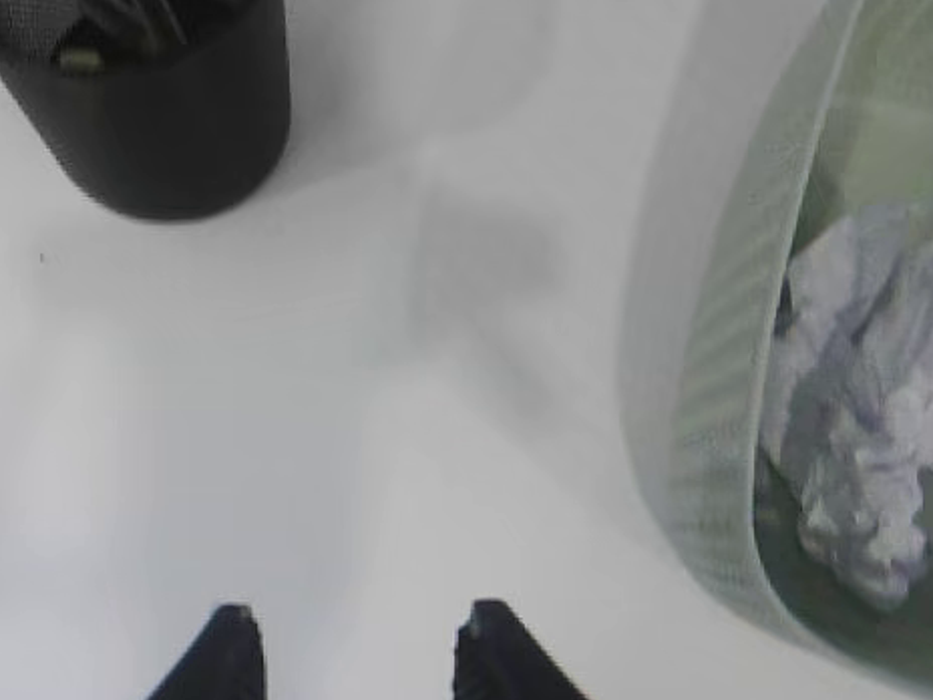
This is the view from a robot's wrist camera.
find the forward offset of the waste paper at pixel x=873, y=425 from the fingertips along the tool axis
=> 5.5 inches
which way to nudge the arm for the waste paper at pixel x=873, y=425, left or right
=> Right
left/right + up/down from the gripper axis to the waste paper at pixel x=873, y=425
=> 5.6 inches right, 1.5 inches down
